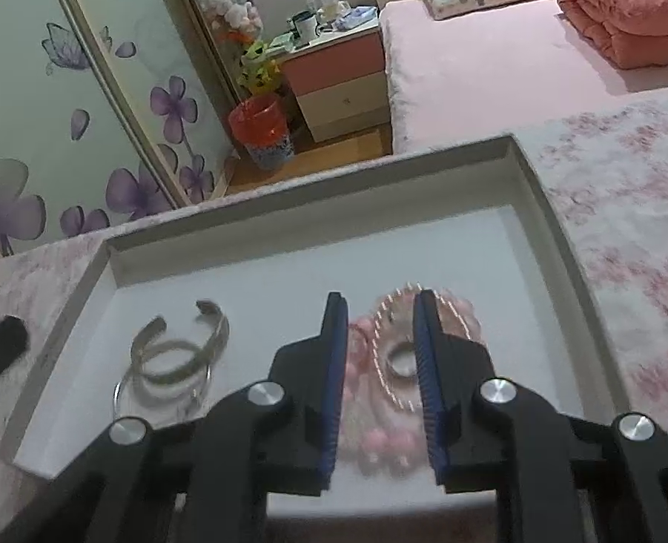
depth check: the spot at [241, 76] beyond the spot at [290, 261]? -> yes
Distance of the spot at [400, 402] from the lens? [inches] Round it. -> 8 inches
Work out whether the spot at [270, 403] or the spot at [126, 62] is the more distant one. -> the spot at [126, 62]
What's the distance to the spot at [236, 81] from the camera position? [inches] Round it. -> 82 inches
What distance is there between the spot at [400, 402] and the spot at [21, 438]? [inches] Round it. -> 10 inches
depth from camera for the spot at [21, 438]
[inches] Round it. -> 9 inches
